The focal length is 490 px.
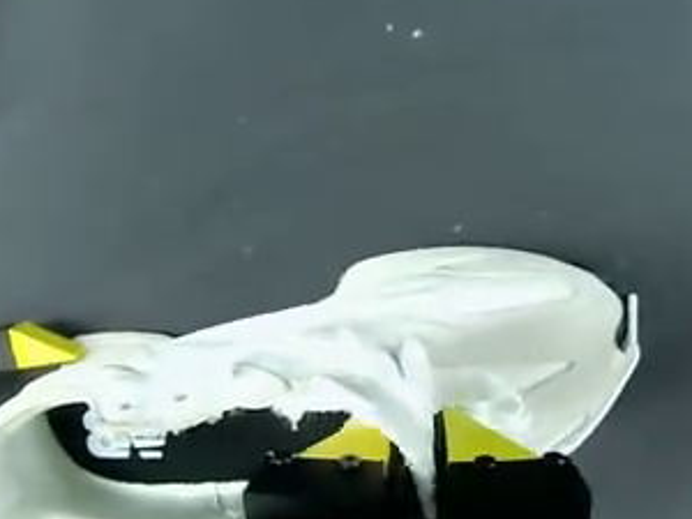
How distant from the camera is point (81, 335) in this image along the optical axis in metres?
0.251

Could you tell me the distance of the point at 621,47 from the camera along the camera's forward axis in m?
0.204

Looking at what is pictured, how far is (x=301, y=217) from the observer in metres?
0.230

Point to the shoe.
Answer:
[372, 358]

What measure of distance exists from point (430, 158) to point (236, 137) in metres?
0.095

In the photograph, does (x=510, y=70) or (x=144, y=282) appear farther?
(x=144, y=282)

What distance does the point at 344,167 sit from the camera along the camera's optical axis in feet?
0.742

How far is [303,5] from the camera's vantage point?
8.95 inches

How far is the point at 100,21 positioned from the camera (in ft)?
0.805

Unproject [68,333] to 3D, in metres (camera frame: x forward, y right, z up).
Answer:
(0.253, -0.165, -0.044)

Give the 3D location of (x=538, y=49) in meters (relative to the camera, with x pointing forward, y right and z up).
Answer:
(0.211, 0.092, 0.104)

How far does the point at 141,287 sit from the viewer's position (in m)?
0.244

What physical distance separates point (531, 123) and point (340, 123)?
9.1 centimetres

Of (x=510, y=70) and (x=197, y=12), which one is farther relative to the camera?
(x=197, y=12)

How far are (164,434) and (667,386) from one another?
0.815 ft

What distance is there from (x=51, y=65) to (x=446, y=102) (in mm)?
243

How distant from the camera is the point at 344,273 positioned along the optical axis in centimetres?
22.6
